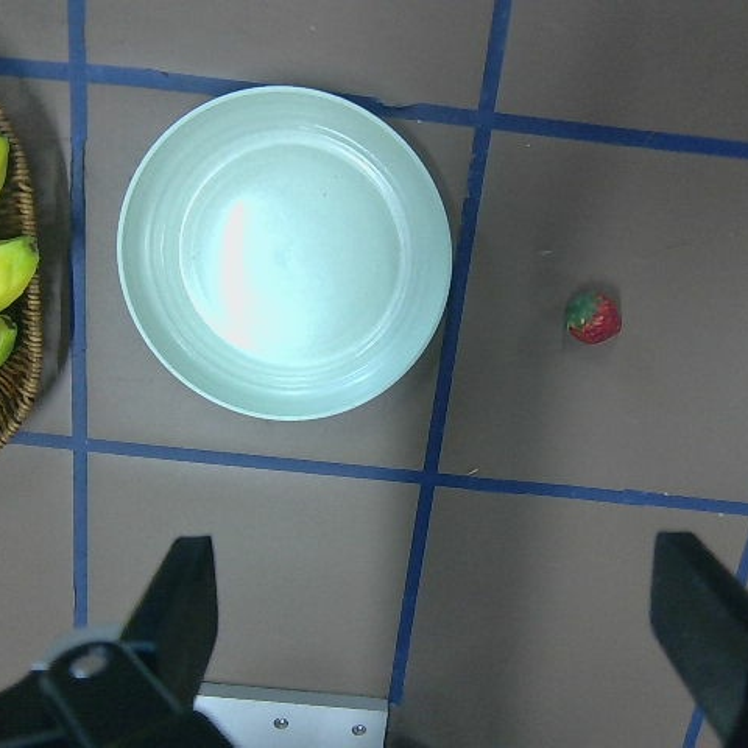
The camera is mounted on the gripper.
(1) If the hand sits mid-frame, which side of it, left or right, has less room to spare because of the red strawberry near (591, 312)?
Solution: right
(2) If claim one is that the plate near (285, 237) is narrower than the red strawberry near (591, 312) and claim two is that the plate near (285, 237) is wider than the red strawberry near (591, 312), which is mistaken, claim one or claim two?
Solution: claim one
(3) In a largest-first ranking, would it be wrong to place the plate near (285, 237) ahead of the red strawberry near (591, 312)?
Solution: no
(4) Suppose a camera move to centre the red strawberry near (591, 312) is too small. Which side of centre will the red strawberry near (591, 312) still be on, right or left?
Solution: right
